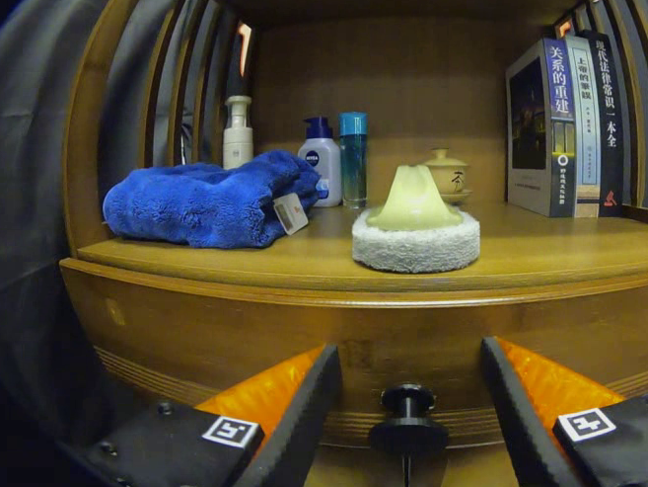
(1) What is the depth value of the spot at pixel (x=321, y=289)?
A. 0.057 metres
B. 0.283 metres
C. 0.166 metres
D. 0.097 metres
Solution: C
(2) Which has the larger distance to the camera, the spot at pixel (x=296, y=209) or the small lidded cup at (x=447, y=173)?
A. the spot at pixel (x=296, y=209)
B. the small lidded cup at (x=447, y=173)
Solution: B
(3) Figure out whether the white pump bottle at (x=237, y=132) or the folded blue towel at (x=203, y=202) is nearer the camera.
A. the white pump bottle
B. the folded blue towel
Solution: B
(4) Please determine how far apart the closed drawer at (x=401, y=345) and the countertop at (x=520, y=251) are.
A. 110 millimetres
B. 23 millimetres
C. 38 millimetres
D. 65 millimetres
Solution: A
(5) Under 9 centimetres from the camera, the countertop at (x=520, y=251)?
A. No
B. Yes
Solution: A
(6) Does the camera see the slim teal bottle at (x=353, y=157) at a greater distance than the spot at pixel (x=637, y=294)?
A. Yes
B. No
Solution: A
